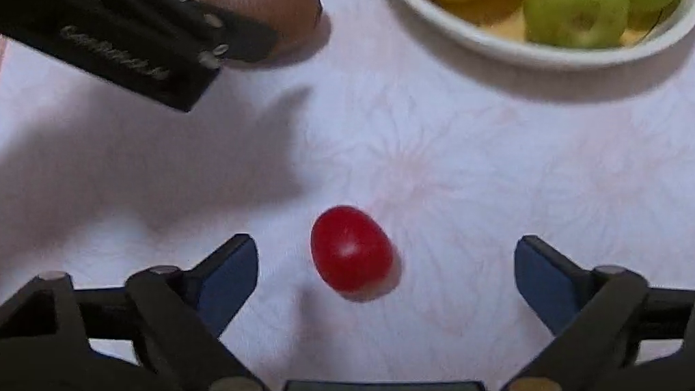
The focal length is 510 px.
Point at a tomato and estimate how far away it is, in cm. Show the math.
Pixel: (351, 249)
Endpoints: (330, 209), (368, 286)
Apparent span = √((368 − 330)² + (286 − 209)²) = 86 px
Physical span ≈ 3.3 cm
Depth = focal length × physical span / apparent span = 510 × 3.3 / 86 = 19.6 cm
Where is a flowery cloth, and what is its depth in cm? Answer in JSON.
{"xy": [480, 167], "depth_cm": 22.4}
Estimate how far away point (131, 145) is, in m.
0.237
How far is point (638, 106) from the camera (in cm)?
23.5
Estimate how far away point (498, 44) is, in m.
0.215
